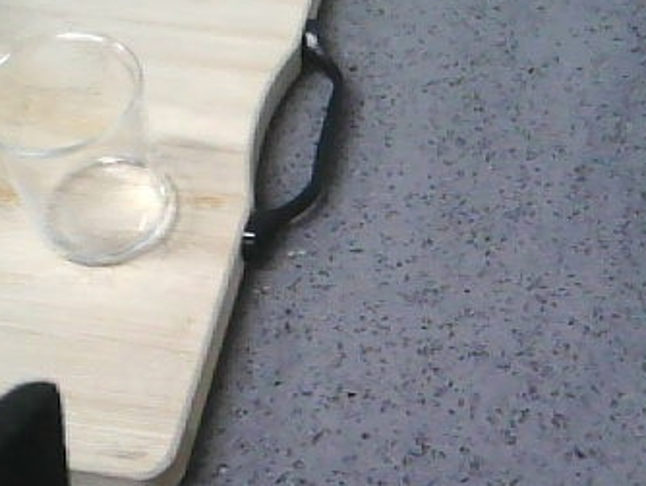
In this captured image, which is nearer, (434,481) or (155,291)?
(434,481)

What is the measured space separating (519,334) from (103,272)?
13.5cm

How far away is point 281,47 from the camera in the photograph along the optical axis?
1.197 ft

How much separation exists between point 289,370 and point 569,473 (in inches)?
3.60

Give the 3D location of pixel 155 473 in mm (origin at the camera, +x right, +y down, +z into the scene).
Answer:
(-45, 62, 268)

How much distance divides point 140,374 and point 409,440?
0.082m

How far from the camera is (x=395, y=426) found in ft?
0.957

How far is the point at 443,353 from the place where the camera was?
1.001ft

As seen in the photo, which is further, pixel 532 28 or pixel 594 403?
pixel 532 28

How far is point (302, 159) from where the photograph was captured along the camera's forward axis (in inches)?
13.97

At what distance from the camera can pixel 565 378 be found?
0.298 m

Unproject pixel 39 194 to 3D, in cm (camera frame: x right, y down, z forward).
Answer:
(-8.3, -1.5, 28.8)

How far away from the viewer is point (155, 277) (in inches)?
12.04

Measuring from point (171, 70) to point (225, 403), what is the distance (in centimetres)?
13.2

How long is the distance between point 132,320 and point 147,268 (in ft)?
0.063

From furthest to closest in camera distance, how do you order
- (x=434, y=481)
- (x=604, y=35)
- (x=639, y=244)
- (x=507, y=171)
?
(x=604, y=35) → (x=507, y=171) → (x=639, y=244) → (x=434, y=481)

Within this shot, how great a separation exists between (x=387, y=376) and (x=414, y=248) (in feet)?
0.164

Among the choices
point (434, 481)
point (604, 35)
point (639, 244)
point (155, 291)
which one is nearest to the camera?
point (434, 481)

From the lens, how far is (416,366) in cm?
30.3

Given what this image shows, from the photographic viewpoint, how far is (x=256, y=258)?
0.328 metres

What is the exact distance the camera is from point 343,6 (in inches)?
15.86

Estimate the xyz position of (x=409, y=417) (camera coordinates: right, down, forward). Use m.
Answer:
(0.027, 0.053, 0.294)

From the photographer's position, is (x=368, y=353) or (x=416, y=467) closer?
(x=416, y=467)
